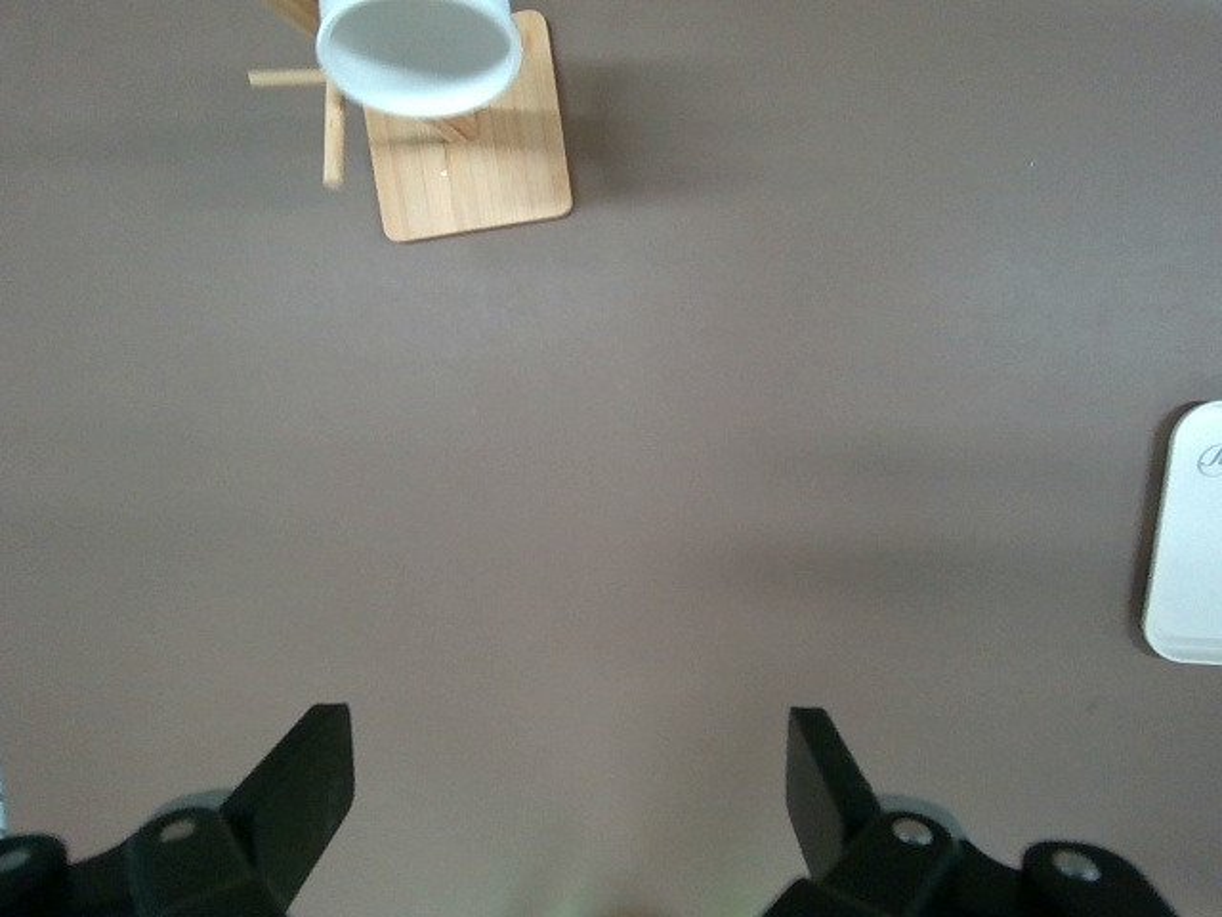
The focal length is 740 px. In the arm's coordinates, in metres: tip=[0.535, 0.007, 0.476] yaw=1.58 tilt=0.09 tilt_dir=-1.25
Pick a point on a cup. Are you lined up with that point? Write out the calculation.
Cup: at (430, 75)
Going straight down, the gripper lands at: (651, 474)
Error right in the image ≈ -0.093 m
Error up in the image ≈ 0.230 m
Image right, in the arm's axes = (cos(yaw), sin(yaw)) = (cos(1.58), sin(1.58)) = (-0.009, 1.000)
Image up, in the arm's axes = (-sin(yaw), cos(yaw)) = (-1.000, -0.009)
Move = error right × image right + error up × image up = -0.093 × (-0.009, 1.000) + 0.230 × (-1.000, -0.009) = (-0.229, -0.095) m
Target = tip + move = (0.535, 0.007) + (-0.229, -0.095) = (0.306, -0.088) m
Distance to move = √((-0.229)² + (-0.095)²) = 0.248 m
Lined up (within 0.02 m)? 0.248 ≥ 0.02, so no
